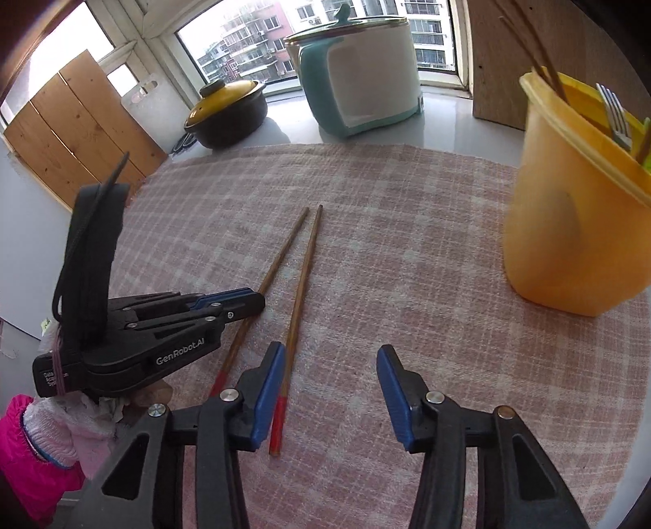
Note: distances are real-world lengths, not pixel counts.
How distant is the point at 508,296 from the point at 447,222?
8.3 cm

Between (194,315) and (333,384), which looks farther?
(333,384)

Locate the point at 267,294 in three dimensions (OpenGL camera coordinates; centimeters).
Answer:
(-5.3, -1.0, -21.4)

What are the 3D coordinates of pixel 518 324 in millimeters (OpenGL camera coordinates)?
(140, -31, -143)

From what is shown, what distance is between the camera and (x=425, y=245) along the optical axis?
0.19 m

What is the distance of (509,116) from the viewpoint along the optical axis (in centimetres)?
22.3

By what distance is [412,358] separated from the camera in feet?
0.52

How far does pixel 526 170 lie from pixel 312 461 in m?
0.24

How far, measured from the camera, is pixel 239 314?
179 millimetres

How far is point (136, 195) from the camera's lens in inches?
17.77

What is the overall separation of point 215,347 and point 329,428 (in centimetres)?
9.4

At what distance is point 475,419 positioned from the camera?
0.07m

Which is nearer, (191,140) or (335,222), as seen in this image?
(335,222)

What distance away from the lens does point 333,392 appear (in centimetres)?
16.3

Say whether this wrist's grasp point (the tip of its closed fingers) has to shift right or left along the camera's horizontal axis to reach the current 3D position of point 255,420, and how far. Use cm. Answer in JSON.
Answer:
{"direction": "left", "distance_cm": 2.4}

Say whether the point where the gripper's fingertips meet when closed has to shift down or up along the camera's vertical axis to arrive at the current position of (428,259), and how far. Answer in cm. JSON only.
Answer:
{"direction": "up", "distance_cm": 5.5}

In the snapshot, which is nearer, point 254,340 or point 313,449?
point 313,449

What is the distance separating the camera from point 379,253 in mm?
201

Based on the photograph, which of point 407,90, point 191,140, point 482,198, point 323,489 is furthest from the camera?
point 191,140

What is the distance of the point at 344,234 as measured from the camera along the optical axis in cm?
21.9

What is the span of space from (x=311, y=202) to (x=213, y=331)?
167 millimetres

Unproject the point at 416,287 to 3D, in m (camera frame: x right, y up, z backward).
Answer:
(0.067, -0.003, -0.180)

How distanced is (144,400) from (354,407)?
0.14 metres

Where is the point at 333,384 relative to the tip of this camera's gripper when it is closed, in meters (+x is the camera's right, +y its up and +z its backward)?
(0.003, -0.035, -0.037)

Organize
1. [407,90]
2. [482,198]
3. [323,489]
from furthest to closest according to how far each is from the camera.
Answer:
[407,90], [482,198], [323,489]

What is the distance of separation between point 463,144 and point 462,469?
31.9 cm

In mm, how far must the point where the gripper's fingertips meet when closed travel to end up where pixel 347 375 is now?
48
